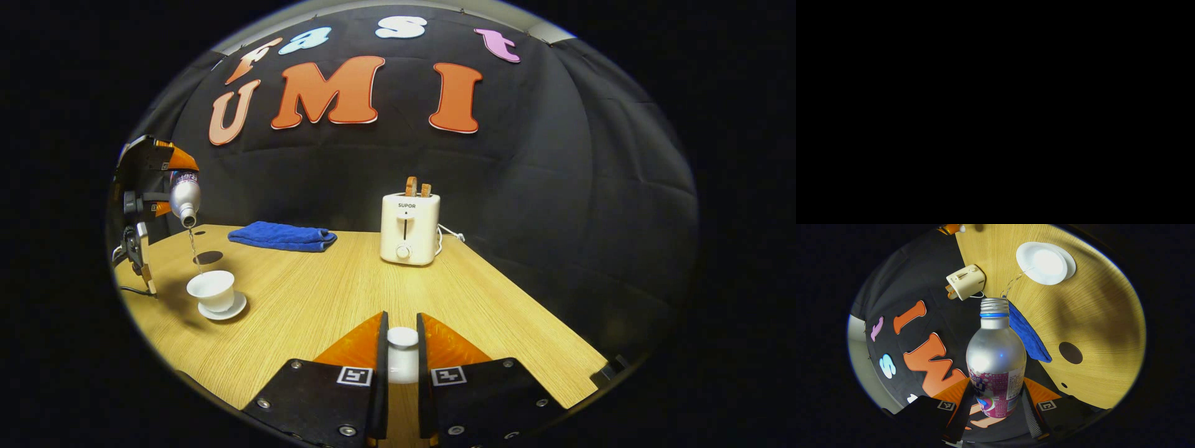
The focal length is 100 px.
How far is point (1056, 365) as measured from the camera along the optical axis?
12.86 inches

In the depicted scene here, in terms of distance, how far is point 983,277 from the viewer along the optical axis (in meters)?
0.351

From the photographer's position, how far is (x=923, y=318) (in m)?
0.491

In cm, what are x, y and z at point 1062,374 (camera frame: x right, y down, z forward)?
(27.2, 16.9, 31.6)

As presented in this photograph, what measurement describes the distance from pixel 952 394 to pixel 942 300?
2.097ft

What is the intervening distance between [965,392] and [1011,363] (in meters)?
0.063

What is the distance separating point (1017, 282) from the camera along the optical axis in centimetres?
22.8

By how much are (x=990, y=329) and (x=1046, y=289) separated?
6.59 inches

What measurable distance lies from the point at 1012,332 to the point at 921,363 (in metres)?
0.573

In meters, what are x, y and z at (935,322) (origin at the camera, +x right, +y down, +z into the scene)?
(-0.344, -0.097, 0.490)

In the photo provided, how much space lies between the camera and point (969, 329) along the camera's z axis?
0.497 m

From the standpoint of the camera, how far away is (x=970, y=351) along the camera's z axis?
85 mm

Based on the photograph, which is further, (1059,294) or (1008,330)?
(1059,294)

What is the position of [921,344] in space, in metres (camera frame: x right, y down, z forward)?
(-0.412, 0.044, 0.450)

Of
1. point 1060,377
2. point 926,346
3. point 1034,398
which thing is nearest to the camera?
point 1034,398

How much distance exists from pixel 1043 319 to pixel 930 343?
52.7 cm

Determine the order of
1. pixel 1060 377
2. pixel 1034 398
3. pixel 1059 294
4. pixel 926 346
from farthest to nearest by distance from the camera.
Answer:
pixel 926 346
pixel 1060 377
pixel 1059 294
pixel 1034 398

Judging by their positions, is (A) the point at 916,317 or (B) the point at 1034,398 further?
(A) the point at 916,317

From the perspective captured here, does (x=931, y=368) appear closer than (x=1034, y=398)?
No

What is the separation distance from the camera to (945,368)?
17.02 inches

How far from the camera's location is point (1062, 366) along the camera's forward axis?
0.289 metres

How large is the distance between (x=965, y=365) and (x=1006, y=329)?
1.396ft

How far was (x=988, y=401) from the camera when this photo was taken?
8.6 centimetres
